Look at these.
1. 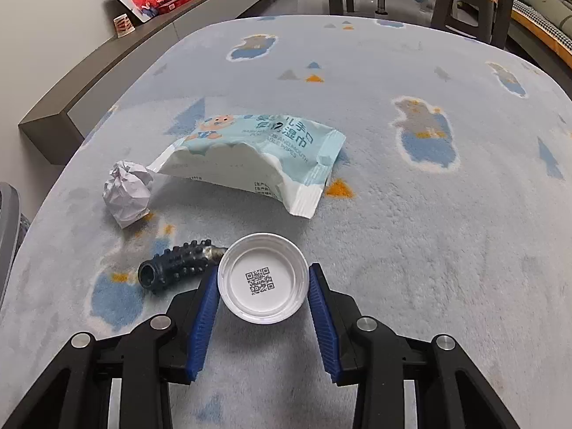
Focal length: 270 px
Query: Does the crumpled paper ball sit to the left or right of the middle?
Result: left
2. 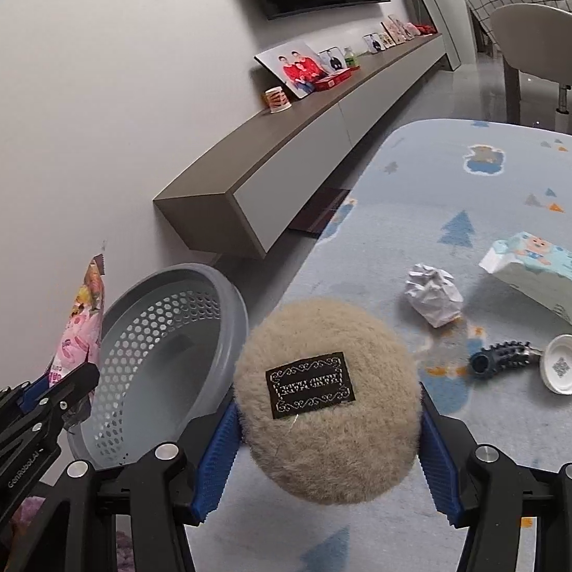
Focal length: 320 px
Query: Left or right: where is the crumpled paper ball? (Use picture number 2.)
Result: right
